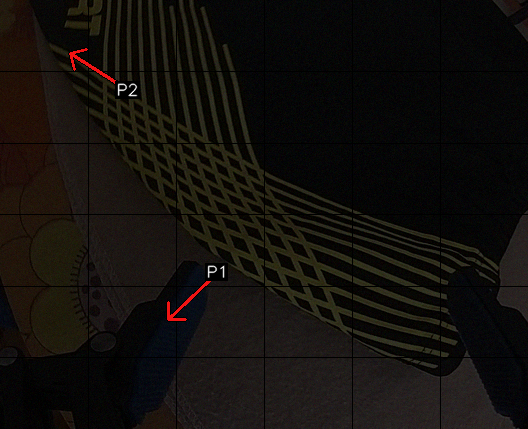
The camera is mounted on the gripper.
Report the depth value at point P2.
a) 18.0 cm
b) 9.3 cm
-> a)
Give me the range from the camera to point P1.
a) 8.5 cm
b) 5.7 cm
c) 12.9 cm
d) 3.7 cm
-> a)
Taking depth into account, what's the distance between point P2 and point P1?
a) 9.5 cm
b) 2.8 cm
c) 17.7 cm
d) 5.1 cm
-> c)
